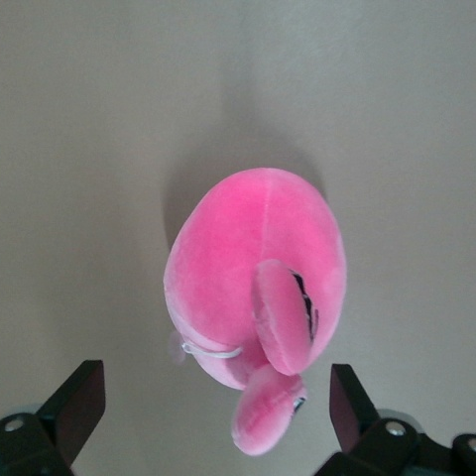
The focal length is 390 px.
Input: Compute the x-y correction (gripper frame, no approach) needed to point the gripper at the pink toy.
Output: 2.7cm right, 2.7cm up
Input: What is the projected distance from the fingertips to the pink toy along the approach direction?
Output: approximately 4.0cm
